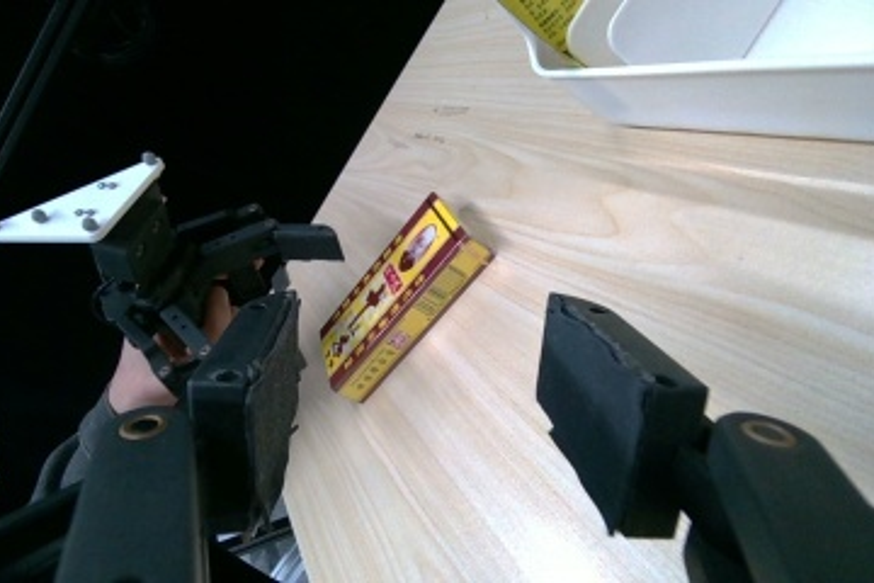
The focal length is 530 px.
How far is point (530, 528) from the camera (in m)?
0.198
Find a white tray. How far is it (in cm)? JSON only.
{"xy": [705, 93], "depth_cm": 17.2}
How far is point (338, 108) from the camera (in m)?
1.052
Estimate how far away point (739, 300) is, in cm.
17.2
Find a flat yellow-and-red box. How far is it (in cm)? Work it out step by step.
Pixel: (406, 297)
Endpoints: (327, 374), (461, 226)
Span in pixels = √((461 − 327)² + (374 − 226)²) = 200 px
Physical span ≈ 11.9 cm
Depth = focal length × physical span / span in pixels = 530 × 11.9 / 200 = 31.5 cm
